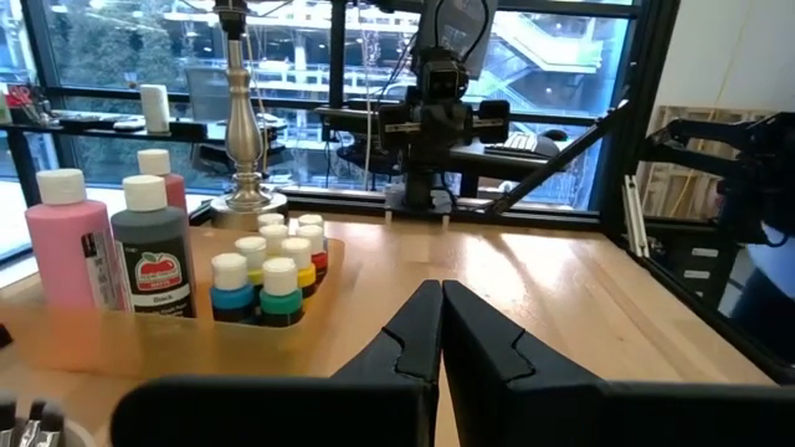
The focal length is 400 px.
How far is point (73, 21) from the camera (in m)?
3.256
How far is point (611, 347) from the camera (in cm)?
41.3
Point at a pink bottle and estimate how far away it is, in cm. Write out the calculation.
Position in the image: (67, 221)
Opposite edges: (57, 169), (84, 307)
Size in the image = sqrt((84 - 57)^2 + (307 - 169)^2) = 141 px
Real size ≈ 10.9 cm
Distance from the camera = focal length * real size / size in the image = 400 * 10.9 / 141 = 30.9 cm
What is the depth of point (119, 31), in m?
3.278
